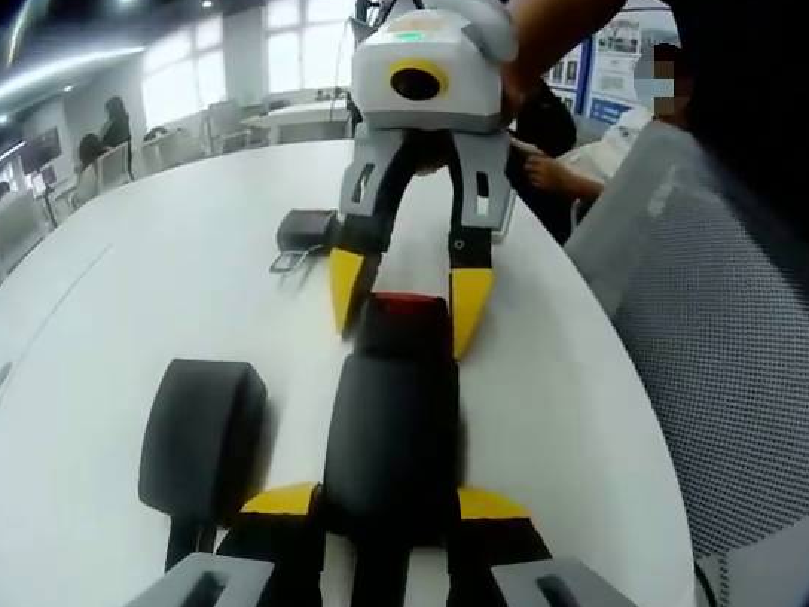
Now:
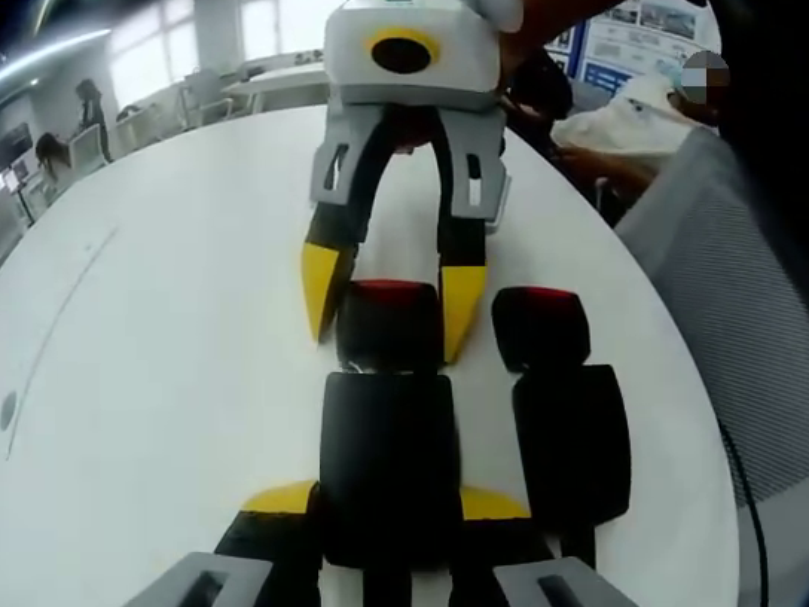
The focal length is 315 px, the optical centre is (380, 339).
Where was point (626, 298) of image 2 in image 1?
[551, 309]
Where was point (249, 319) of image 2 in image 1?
[173, 317]
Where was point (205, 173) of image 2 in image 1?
[190, 201]
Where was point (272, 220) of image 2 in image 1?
[220, 242]
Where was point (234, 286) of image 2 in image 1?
[173, 292]
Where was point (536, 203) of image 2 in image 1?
hidden
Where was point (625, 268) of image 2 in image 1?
[562, 281]
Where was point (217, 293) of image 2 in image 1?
[160, 297]
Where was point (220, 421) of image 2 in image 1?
[130, 387]
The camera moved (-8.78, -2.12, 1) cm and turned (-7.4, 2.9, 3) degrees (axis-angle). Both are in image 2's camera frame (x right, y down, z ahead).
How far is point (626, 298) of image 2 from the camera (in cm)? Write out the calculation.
Match in image 1: (551, 309)
Lens distortion: too large to triangulate
Depth by eye ≈ 19.8 cm
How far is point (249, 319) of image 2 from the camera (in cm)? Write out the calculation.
Match in image 1: (173, 317)
Lens distortion: too large to triangulate
Depth by eye ≈ 17.8 cm
